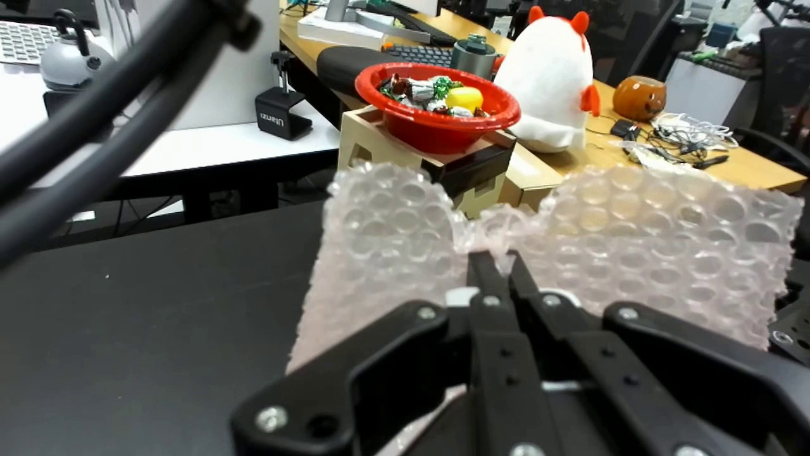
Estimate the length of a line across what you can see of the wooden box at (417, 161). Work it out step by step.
True size ≈ 19.2 cm
Opposite edges: (340, 146), (504, 178)
Size in pixels = √((504 − 340)² + (178 − 146)²) = 167 px
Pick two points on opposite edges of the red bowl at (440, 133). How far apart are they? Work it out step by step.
True size ≈ 14.8 cm
Opposite edges: (362, 97), (514, 123)
Size in pixels = √((514 − 362)² + (123 − 97)²) = 154 px
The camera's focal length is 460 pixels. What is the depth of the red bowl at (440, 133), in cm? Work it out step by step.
Distance = focal length × true size ÷ size in pixels = 460 × 14.8 ÷ 154 = 44.2 cm
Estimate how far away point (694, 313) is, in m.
0.178
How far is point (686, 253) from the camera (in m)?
0.176
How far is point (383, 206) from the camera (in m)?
0.174
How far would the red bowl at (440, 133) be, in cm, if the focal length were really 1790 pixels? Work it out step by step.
Distance = focal length × true size ÷ size in pixels = 1790 × 14.8 ÷ 154 = 172.0 cm
